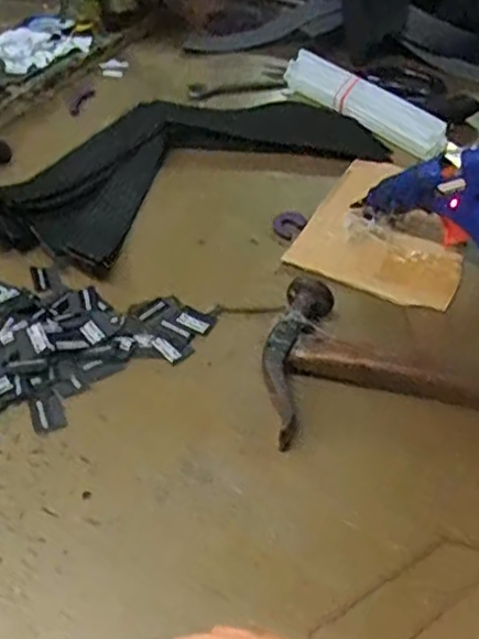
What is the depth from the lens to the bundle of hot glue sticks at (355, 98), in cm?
68.8
